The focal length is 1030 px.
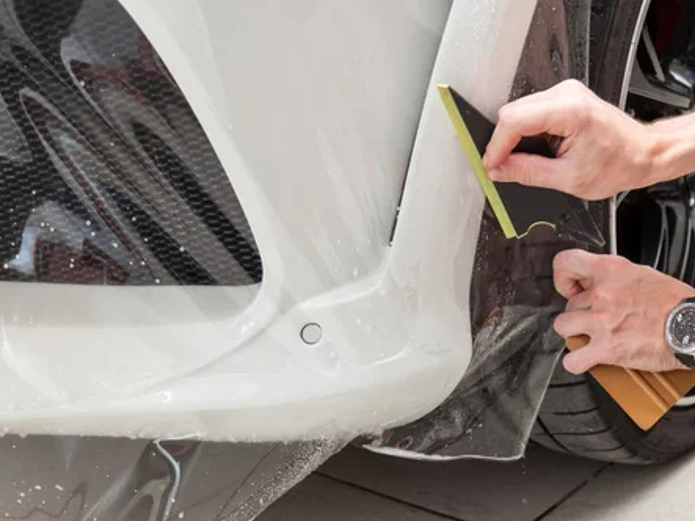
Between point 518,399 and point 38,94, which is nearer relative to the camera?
point 38,94

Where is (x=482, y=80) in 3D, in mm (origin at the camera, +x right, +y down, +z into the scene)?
(114, -152, 872)

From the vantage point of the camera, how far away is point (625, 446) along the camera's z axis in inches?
51.0

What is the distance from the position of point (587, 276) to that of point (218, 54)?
1.53ft

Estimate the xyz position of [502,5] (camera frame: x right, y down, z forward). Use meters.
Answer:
(0.13, -0.21, 0.86)

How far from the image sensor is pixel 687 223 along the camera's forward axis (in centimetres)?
139

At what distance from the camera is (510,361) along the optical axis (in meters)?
1.08

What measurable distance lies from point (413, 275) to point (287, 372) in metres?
0.14

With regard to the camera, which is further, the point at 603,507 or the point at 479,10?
the point at 603,507

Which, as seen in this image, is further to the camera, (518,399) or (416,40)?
(518,399)

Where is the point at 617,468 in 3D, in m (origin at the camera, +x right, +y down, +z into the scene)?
(0.39, 0.30, 1.49)

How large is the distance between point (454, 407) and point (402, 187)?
0.84 feet

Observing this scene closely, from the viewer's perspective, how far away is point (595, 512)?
54.0 inches

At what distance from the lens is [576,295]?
109 cm

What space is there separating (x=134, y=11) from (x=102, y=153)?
0.46 feet

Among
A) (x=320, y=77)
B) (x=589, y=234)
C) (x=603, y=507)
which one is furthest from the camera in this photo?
(x=603, y=507)

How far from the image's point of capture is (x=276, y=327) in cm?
88

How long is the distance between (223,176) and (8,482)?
1.13ft

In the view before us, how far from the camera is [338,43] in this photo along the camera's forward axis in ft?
2.78

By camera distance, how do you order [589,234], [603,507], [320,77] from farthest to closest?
1. [603,507]
2. [589,234]
3. [320,77]

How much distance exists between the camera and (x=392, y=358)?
2.95 feet

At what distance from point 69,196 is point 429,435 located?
1.38 ft

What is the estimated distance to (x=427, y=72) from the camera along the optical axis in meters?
0.88
